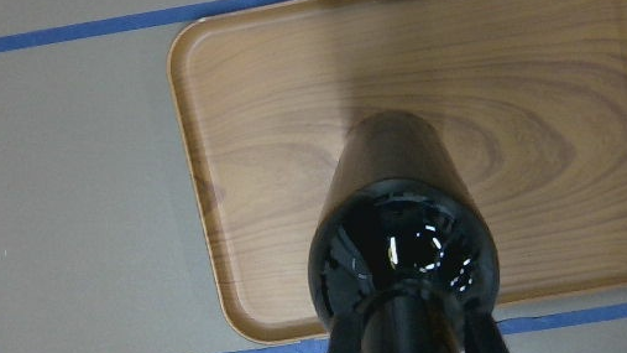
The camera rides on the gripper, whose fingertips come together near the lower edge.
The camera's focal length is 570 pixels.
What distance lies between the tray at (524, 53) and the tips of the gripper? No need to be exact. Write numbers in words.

twenty-five centimetres

